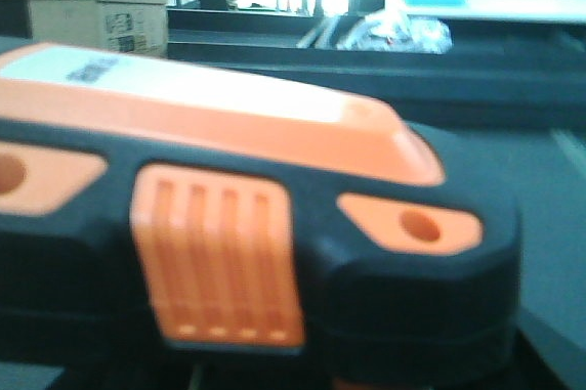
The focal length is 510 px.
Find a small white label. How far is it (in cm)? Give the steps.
Position in the image: (156, 79)
Opposite edges: (19, 59), (341, 107)
Size in the image = √((341 - 19)² + (107 - 59)²) = 326 px
Real size ≈ 5.5 cm
Distance = focal length · real size / size in the image = 510 · 5.5 / 326 = 8.6 cm
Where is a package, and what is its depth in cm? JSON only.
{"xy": [133, 28], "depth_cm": 89.8}
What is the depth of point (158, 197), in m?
0.06
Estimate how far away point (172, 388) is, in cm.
9.1
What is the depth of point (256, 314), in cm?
6.7
